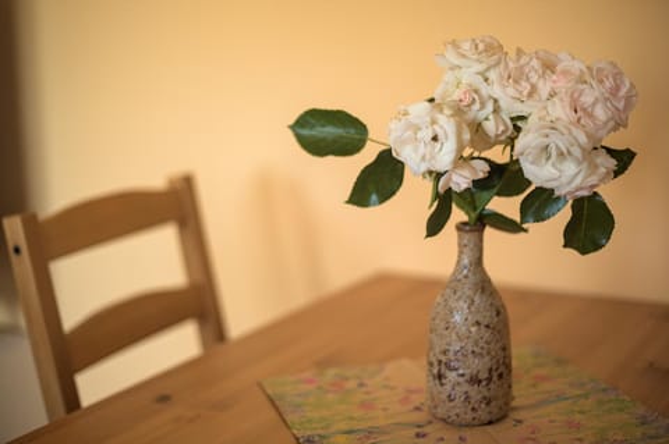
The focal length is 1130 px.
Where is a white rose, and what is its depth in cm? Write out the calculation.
Pixel: (562, 159)
Opposite edges: (519, 138), (609, 180)
Size in the image = √((609 - 519)² + (180 - 138)²) = 99 px
Physical size ≈ 10.2 cm
Depth = focal length × physical size / size in the image = 1130 × 10.2 / 99 = 116.4 cm
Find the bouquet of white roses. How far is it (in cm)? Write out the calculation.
Pixel: (502, 117)
Opposite edges: (298, 142), (630, 151)
Size in the image = √((630 - 298)² + (151 - 142)²) = 332 px
Physical size ≈ 35.0 cm
Depth = focal length × physical size / size in the image = 1130 × 35.0 / 332 = 119.1 cm
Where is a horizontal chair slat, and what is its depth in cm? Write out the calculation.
Pixel: (106, 220)
Opposite edges: (42, 238), (179, 198)
Size in the image = √((179 - 42)² + (238 - 198)²) = 143 px
Physical size ≈ 21.1 cm
Depth = focal length × physical size / size in the image = 1130 × 21.1 / 143 = 166.7 cm
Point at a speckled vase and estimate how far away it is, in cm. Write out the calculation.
Pixel: (468, 343)
Opposite edges: (468, 224), (468, 425)
Size in the image = 425 - 224 = 201 px
Physical size ≈ 22.9 cm
Depth = focal length × physical size / size in the image = 1130 × 22.9 / 201 = 128.7 cm
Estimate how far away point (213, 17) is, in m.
2.094
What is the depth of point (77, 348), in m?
1.577
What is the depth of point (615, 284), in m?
1.770
